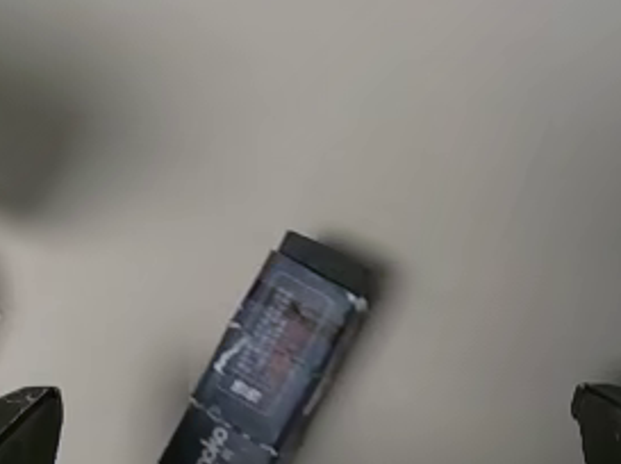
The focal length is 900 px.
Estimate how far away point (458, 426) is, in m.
0.14
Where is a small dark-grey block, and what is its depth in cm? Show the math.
Position in the image: (267, 378)
Edges: (216, 347), (320, 403)
Size in the image = sqrt((320 - 216)**2 + (403 - 347)**2) = 118 px
True size ~ 1.8 cm
Distance = focal length * true size / size in the image = 900 * 1.8 / 118 = 13.7 cm
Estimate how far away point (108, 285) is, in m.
0.15
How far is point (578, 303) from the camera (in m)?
0.13
